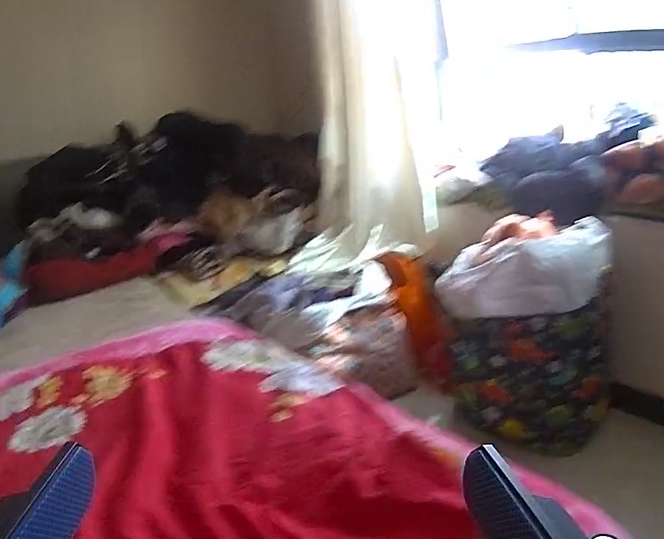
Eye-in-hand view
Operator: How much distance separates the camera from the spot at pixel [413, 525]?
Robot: Close to 32.2 cm.
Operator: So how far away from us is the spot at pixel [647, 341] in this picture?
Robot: Maybe 119.2 cm.
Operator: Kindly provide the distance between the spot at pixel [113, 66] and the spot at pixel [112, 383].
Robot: They're about 224.7 cm apart.
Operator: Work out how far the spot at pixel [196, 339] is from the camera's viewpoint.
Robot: About 77.8 cm.
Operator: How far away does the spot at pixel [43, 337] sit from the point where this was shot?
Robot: Estimated at 98.2 cm.
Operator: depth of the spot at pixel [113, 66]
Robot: The spot at pixel [113, 66] sits about 218.0 cm away.
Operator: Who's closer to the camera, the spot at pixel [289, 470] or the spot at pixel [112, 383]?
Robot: It's the spot at pixel [289, 470].
